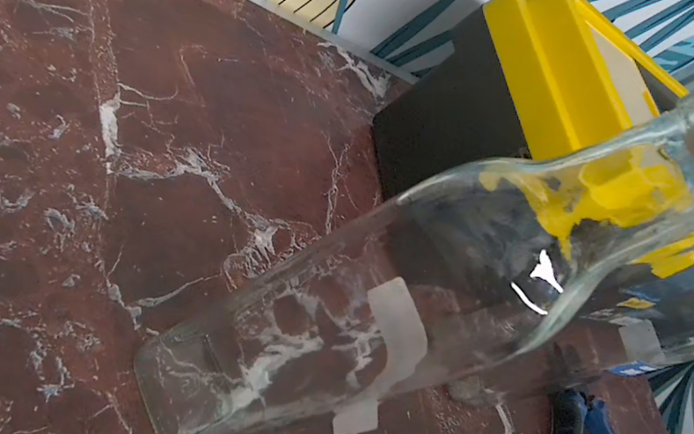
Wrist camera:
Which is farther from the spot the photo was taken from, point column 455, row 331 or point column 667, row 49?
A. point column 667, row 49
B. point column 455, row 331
A
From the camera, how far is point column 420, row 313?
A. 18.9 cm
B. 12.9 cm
A
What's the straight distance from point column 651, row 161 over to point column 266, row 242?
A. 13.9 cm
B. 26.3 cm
B
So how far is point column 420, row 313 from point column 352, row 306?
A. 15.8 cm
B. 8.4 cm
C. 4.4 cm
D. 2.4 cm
D
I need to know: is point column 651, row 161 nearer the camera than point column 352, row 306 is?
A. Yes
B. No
A
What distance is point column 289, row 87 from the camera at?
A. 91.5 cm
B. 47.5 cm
B
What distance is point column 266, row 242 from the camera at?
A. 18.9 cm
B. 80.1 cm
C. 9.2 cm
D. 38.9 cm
D
